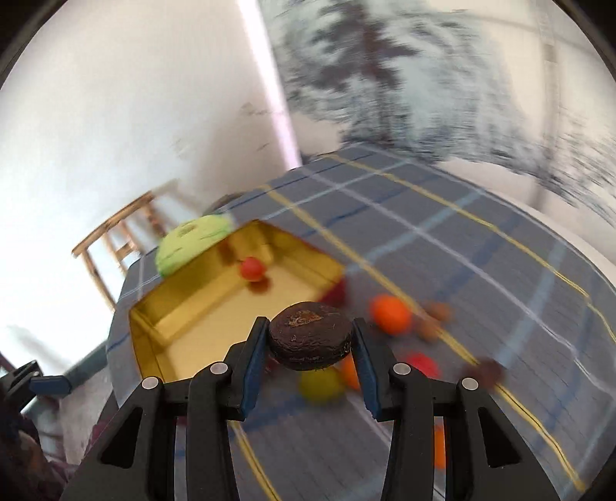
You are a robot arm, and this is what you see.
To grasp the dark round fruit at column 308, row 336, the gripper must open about 3.6 centimetres.
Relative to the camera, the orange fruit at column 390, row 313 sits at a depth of 20.3 centimetres.
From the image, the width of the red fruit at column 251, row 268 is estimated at 3.4 centimetres.
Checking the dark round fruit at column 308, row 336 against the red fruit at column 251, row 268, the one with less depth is the dark round fruit.
